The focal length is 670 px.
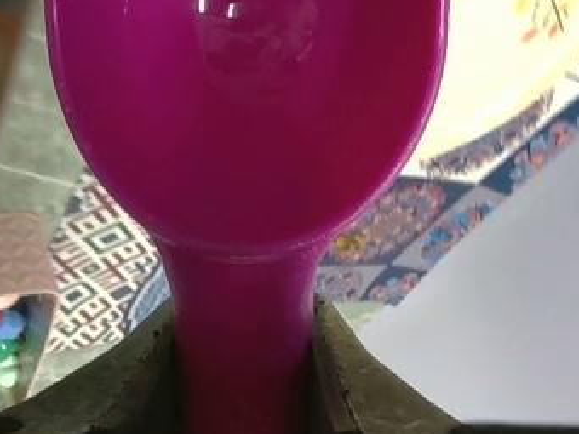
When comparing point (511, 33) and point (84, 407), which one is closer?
point (84, 407)

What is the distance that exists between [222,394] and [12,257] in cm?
25.4

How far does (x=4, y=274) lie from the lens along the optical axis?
0.322 m

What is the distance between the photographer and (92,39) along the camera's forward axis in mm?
100

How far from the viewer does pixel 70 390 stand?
0.275ft

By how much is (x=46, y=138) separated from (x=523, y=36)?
274mm

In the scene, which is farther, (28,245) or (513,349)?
(513,349)

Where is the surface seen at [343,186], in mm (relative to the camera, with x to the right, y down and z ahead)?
(8, -5, 104)

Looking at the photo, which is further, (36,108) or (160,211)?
(36,108)

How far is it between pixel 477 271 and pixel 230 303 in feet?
1.893

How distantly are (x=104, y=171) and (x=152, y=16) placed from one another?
0.025 m

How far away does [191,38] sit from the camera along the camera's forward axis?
0.101 meters

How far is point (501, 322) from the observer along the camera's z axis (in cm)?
63.1

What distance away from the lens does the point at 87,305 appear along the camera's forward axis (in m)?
0.455

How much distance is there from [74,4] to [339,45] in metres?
0.040

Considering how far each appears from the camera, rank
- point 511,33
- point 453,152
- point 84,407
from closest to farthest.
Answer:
point 84,407
point 511,33
point 453,152

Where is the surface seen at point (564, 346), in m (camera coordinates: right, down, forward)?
(0.235, 0.111, 0.579)

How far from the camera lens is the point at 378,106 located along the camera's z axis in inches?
4.09

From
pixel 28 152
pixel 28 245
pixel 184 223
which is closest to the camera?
pixel 184 223

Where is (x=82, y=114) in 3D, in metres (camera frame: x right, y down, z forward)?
(-0.032, -0.016, 0.102)

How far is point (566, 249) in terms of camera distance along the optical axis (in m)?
0.574

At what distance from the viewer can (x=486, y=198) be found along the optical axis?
0.587 m
